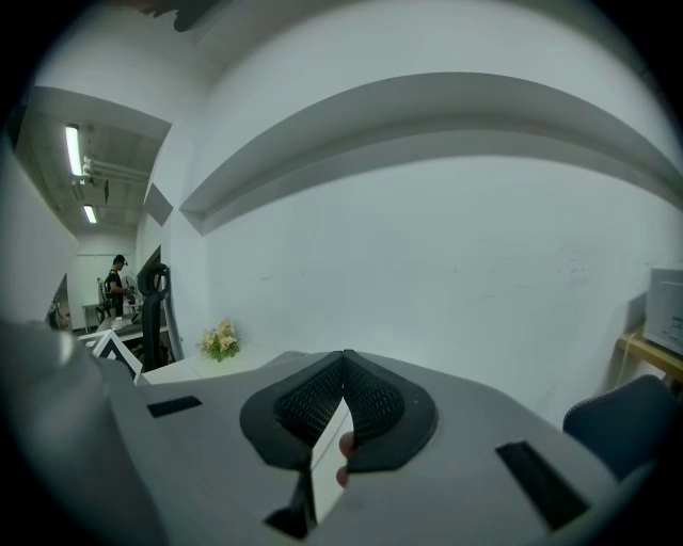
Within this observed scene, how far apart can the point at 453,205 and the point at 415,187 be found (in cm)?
10.5

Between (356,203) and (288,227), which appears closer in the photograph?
(356,203)

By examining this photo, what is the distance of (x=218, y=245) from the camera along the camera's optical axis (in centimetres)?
69.9

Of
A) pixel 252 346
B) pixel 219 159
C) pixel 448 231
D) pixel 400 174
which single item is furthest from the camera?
pixel 252 346

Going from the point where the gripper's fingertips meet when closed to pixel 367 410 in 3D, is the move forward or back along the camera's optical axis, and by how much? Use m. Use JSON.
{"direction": "back", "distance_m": 0.032}

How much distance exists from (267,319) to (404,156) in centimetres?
71.2

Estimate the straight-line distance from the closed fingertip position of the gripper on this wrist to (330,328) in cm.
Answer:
38.8

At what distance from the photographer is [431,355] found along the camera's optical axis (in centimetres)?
36.8

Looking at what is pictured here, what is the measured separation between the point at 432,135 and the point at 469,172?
0.147m

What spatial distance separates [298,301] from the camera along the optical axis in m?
0.515

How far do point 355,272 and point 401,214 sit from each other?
7.66 inches

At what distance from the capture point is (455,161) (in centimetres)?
32.4

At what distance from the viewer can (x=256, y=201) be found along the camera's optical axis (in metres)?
0.579

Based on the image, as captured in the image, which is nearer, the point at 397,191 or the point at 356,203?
the point at 397,191

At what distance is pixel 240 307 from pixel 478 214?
0.901 meters

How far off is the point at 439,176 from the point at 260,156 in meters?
0.569

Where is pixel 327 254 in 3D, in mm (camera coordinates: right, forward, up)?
(-47, 469, 54)

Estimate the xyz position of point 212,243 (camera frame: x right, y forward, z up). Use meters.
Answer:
(-0.698, 0.722, 0.155)

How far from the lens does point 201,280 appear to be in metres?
0.756

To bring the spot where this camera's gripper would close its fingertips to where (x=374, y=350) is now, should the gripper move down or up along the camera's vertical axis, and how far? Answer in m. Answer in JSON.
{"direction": "down", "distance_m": 0.167}

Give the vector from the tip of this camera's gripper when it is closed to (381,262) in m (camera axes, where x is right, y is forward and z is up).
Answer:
(0.107, 0.305, 0.078)

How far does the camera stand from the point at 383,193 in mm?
401

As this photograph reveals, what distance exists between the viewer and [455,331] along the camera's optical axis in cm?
34.6

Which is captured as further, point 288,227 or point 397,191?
point 288,227

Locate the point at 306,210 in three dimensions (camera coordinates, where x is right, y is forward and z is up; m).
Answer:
(-0.116, 0.491, 0.199)

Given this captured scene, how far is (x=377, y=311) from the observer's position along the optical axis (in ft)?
1.378

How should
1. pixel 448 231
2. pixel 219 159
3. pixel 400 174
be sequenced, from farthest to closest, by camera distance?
1. pixel 219 159
2. pixel 400 174
3. pixel 448 231
